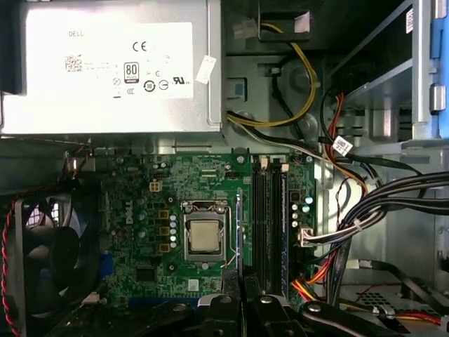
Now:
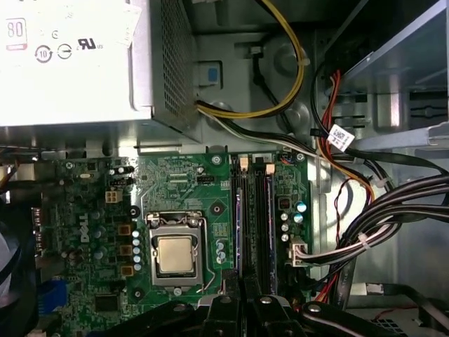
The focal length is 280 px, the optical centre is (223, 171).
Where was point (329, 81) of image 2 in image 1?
[334, 99]
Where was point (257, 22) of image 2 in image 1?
[277, 48]
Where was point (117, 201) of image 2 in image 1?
[159, 190]
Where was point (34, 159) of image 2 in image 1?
[90, 154]
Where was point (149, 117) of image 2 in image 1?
[218, 130]
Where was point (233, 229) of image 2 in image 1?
[253, 216]
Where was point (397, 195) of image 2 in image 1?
[384, 190]
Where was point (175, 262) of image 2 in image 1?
[204, 242]
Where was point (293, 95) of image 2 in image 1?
[306, 110]
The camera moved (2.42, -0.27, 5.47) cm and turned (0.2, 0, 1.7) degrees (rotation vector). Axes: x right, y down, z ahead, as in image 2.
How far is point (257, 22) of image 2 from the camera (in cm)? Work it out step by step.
Match in image 1: (277, 48)
Lens distortion: small
With the camera's turn undone = (277, 48) rotated by (-0.2, 0, -1.7) degrees = (273, 48)
Parallax in y = 48 − 22 = 26 px
Pixels from centre = 48 − 171 = -123 px
Depth = (focal length × move down − pixels from centre × move ahead) / parallax = (280 × (-0.27) − (-123) × 5.47) / 26 = (-75.6 − (-672.81)) / 26 = 597.21 / 26 = 23.0 cm
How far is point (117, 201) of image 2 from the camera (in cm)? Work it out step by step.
Match in image 1: (159, 190)
Lens distortion: small
With the camera's turn undone = (159, 190) rotated by (-0.2, 0, -1.7) degrees = (160, 193)
Parallax in x = 160 − 117 = 43 px
Pixels from centre = 160 − 223 = -63 px
Depth = (focal length × move right − pixels from centre × move ahead) / parallax = (280 × 2.42 − (-63) × 5.47) / 43 = (677.6 − (-344.61)) / 43 = 1022.21 / 43 = 23.8 cm
